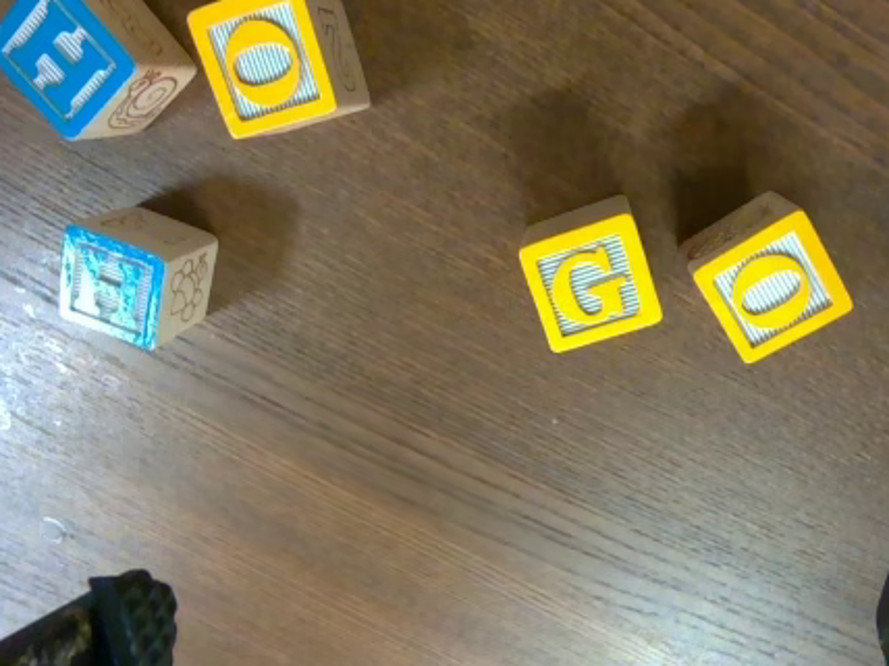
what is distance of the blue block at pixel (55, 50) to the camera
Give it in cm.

16.7cm

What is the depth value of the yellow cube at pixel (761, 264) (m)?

0.167m

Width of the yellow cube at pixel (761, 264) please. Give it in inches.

1.2in

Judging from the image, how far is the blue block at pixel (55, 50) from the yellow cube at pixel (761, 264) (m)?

0.184m

